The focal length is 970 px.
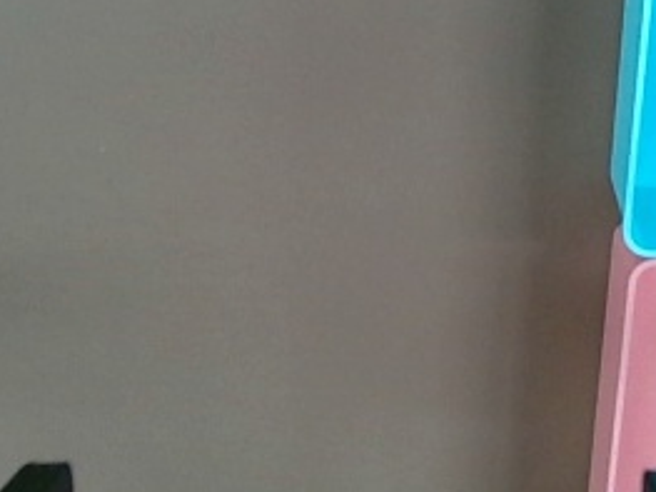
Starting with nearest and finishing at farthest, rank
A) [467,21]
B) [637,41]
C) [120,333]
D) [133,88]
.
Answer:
[637,41] → [467,21] → [133,88] → [120,333]

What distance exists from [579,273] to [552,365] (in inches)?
2.58

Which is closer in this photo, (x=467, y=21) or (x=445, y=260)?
(x=467, y=21)

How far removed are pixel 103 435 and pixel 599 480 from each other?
327mm

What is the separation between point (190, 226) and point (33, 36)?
15.0 cm

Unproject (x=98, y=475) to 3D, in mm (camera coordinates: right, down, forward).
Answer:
(-152, 153, 691)

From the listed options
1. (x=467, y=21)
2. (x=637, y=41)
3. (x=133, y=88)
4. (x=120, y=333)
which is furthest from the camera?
(x=120, y=333)

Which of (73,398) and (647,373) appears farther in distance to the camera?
(73,398)

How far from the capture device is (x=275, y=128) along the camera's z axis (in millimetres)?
599

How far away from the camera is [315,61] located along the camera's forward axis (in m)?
0.58

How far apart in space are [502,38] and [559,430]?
262 mm

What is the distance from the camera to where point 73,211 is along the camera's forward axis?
2.074ft

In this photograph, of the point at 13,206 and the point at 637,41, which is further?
the point at 13,206

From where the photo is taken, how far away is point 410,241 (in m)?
0.61

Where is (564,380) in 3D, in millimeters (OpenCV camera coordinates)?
(155, 87, 630)

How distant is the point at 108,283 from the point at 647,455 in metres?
0.37

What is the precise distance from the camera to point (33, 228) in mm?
639

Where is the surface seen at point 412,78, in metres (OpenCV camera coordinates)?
(0.052, -0.102, 0.579)

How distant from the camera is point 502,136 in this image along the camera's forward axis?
1.916ft

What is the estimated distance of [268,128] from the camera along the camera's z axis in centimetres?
60.0

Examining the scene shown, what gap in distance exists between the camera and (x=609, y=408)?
0.56 meters

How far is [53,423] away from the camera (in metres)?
0.68

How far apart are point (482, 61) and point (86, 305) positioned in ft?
0.99
